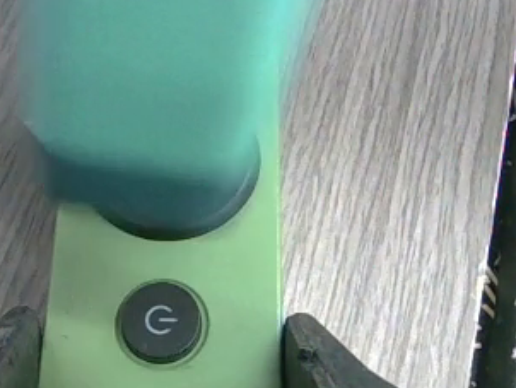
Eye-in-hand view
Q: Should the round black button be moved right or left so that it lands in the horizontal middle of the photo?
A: right
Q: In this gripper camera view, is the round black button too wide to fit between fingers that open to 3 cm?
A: no
